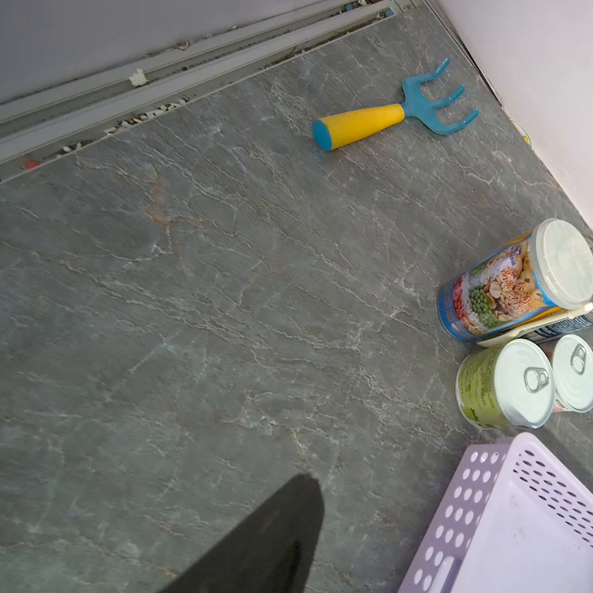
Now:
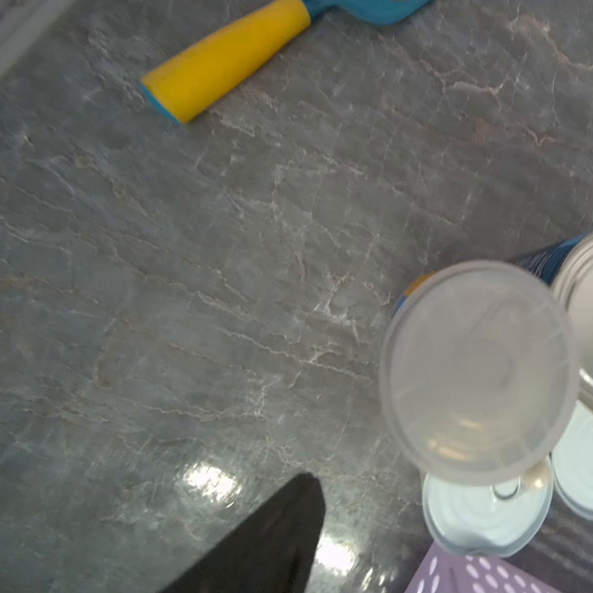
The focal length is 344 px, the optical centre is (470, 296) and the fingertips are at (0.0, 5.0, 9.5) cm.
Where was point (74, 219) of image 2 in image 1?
[243, 188]
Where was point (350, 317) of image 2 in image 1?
[415, 291]
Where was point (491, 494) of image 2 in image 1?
[525, 387]
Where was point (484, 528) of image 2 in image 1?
[523, 409]
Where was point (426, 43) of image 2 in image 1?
[455, 149]
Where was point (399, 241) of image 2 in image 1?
[443, 250]
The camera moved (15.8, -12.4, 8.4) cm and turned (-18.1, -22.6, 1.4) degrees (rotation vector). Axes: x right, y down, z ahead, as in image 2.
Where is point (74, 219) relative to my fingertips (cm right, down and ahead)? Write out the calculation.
Match in image 1: (243, 188)
Lens distortion: small
Corrected for the turn = (243, 188) rotated by (18.1, 22.6, -1.4) degrees = (383, 86)
Disparity in x = 383 - 74 = 309 px
Pixels from centre = 383 - 470 = -87 px
Depth = (focal length * move right - pixels from centre * move ahead) / disparity = (344 * 15.8 - (-87) * 8.4) / 309 = (5435.2 - (-730.8)) / 309 = 6166 / 309 = 20.0 cm
Right of the camera ≈ -23.2 cm
Down from the camera ≈ -4.2 cm
From the fingertips = (right, down, depth) - fingertips = (-23.2, -4.2, 20.0) - (0.0, 5.0, 9.5) = (-23.2, -9.2, 10.5) cm
Between the fingers? no
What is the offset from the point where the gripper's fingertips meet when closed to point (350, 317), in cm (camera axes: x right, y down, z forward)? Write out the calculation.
Match in image 1: (415, 291)
Lens distortion: small
Corrected for the turn = (415, 291) rotated by (18.1, 22.6, -1.4) degrees = (553, 175)
Disparity in x = 553 - 350 = 203 px
Pixels from centre = 553 - 470 = 83 px
Depth = (focal length * move right - pixels from centre * move ahead) / disparity = (344 * 15.8 - 83 * 8.4) / 203 = (5435.2 - 697.2) / 203 = 4738 / 203 = 23.3 cm
Right of the camera = (x - centre x) * depth / focal length = (350 - 470) * 23.3 / 344 = -8.1 cm
Down from the camera = (y - centre y) * depth / focal length = (317 - 296) * 23.3 / 344 = 1.4 cm
From the fingertips = (right, down, depth) - fingertips = (-8.1, 1.4, 23.3) - (0.0, 5.0, 9.5) = (-8.1, -3.6, 13.8) cm
Between the fingers? no
